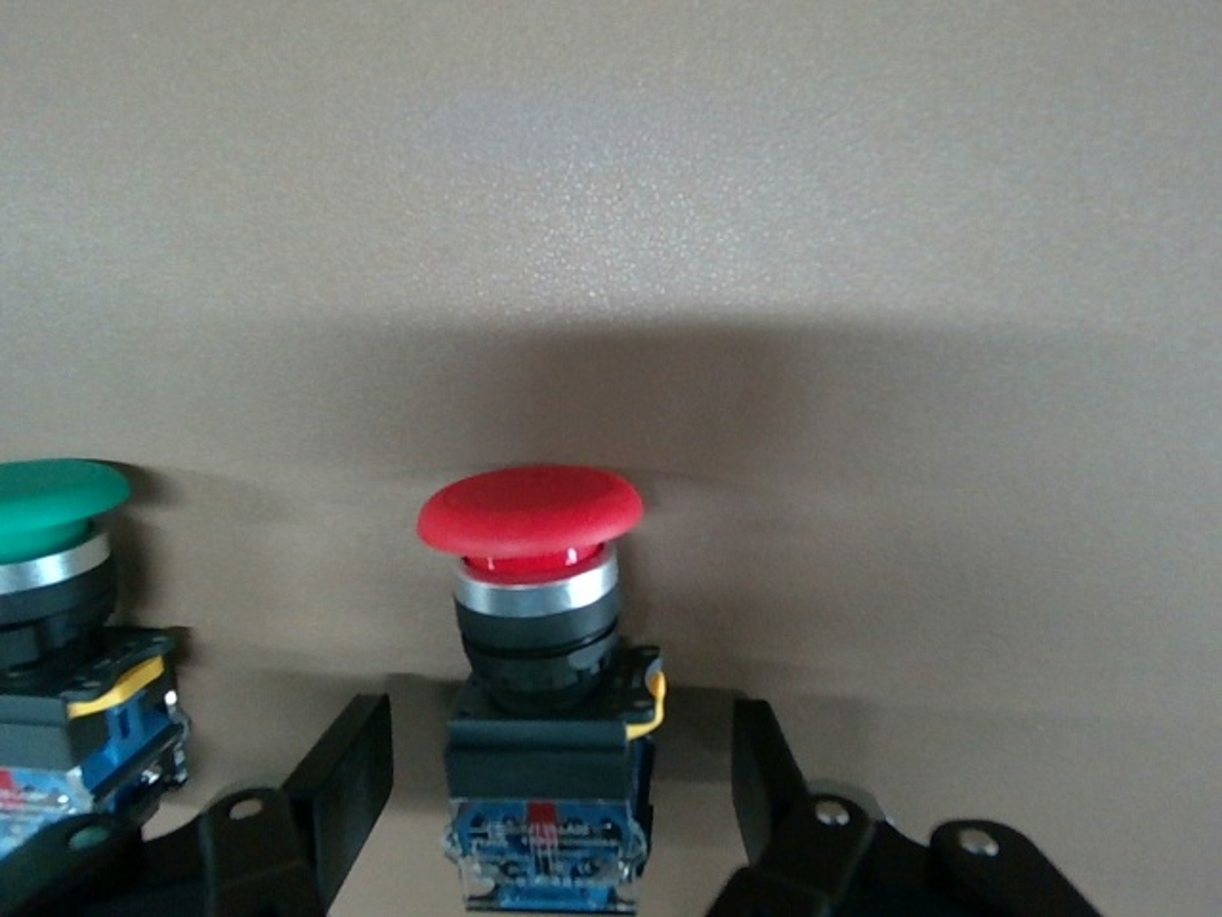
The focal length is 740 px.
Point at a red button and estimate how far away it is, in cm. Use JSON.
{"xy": [531, 516], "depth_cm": 12.4}
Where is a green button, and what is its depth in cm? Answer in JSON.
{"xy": [52, 497], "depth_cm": 13.7}
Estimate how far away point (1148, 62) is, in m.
0.12
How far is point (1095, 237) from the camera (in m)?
0.13
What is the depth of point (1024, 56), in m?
0.12
